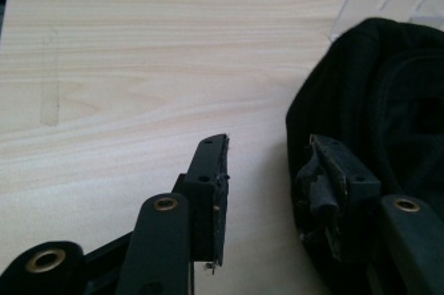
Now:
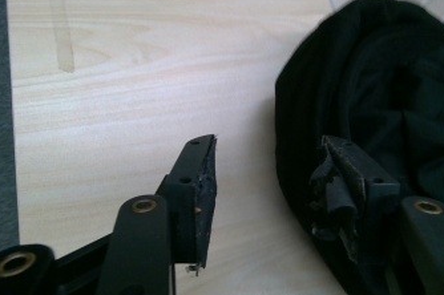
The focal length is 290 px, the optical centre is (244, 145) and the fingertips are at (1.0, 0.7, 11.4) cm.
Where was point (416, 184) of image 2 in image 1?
out of view
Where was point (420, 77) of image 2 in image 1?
out of view
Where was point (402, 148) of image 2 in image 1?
out of view
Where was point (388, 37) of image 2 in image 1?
[413, 62]
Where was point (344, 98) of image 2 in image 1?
[374, 121]
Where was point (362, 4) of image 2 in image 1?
[377, 22]
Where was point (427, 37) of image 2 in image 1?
out of view
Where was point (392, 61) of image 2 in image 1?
[417, 93]
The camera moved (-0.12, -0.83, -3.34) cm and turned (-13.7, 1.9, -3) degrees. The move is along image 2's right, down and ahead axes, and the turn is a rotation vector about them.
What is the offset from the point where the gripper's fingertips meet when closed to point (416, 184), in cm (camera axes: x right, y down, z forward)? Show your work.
Match in image 1: out of view, so can't triangulate
Depth ≈ 15.7 cm
Right of the camera = (x - centre x) × depth / focal length = (416 - 244) × 15.7 / 290 = 9.3 cm
Down from the camera = (y - centre y) × depth / focal length = (184 - 145) × 15.7 / 290 = 2.1 cm
From the fingertips = (right, down, depth) - fingertips = (9.3, 2.1, 15.7) - (1.0, 0.7, 11.4) = (8.3, 1.4, 4.3) cm
Between the fingers? no
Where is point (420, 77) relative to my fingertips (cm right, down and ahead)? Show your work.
Match in image 1: out of view, so can't triangulate
Depth ≈ 19.8 cm
Right of the camera ≈ 12.2 cm
Down from the camera ≈ -4.7 cm
From the fingertips = (right, down, depth) - fingertips = (12.2, -4.7, 19.8) - (1.0, 0.7, 11.4) = (11.2, -5.4, 8.4) cm
Between the fingers? no
